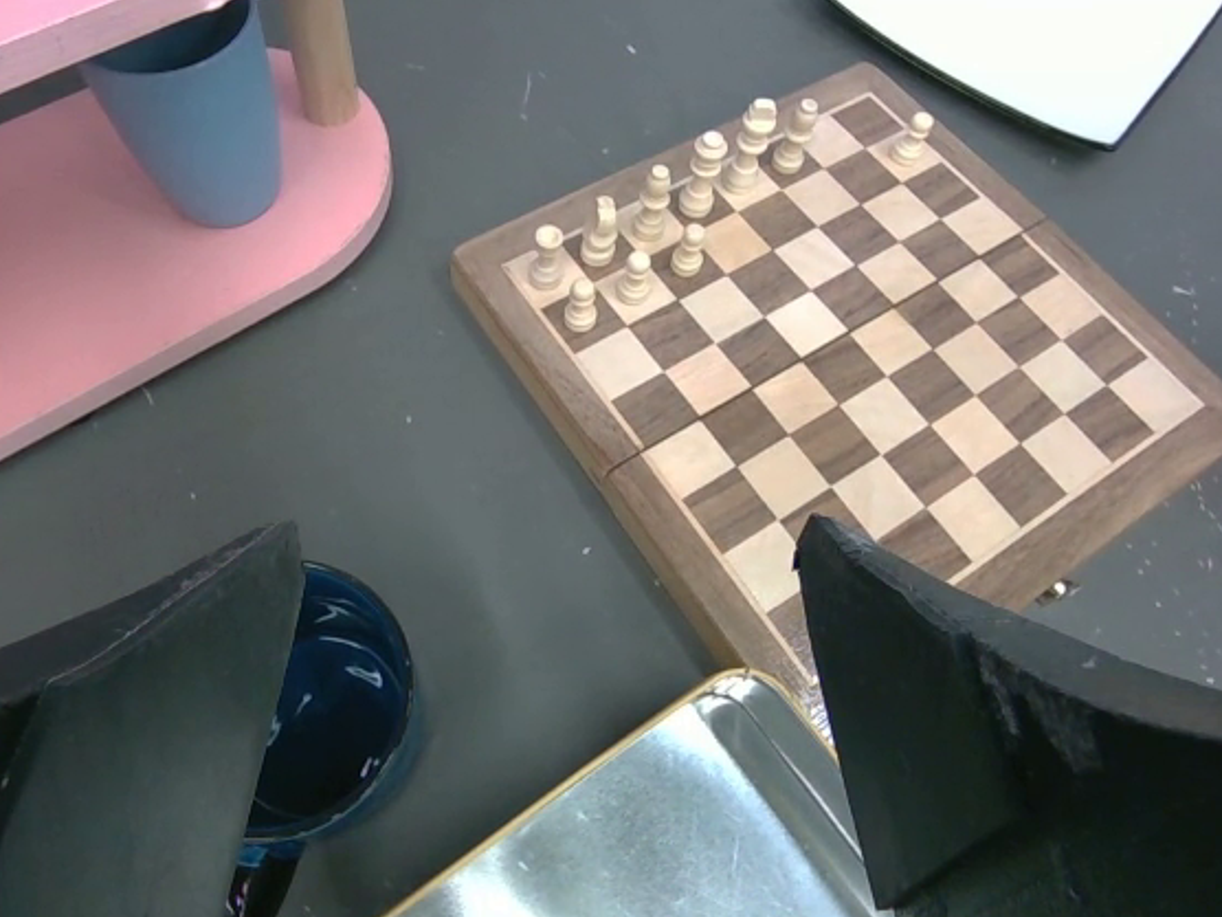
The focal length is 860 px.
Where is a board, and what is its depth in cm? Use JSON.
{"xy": [893, 355], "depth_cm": 41.5}
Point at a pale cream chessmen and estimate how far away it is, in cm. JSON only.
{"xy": [761, 117], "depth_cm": 41.8}
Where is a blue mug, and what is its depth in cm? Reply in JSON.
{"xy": [341, 748], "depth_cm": 34.6}
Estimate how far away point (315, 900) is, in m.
0.323
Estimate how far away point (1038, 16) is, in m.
0.551
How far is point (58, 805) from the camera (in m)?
0.077
